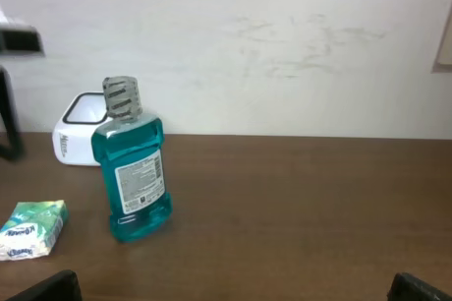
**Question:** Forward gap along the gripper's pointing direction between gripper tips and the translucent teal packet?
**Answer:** About 19.8 cm.

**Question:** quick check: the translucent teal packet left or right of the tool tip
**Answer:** Left.

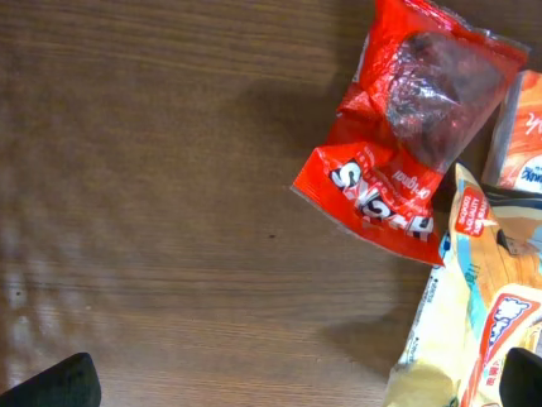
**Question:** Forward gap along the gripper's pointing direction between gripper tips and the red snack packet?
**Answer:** About 18.7 cm.

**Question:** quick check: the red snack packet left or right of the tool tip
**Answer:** Right.

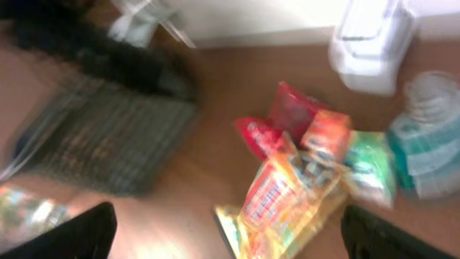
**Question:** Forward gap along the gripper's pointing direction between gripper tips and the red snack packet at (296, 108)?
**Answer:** About 34.0 cm.

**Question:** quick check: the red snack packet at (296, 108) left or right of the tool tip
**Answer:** Right.

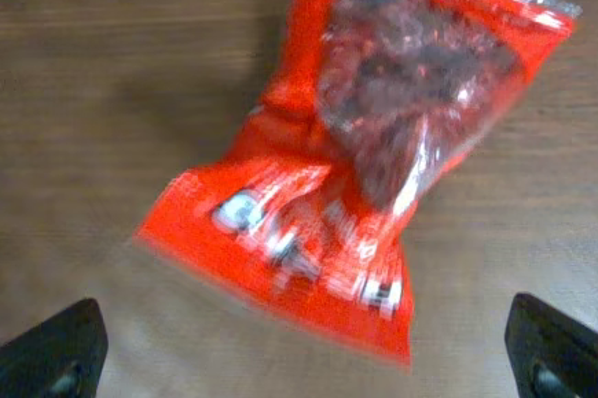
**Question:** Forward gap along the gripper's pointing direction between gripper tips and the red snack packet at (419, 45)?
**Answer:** About 8.5 cm.

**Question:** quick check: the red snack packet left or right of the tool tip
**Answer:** Right.

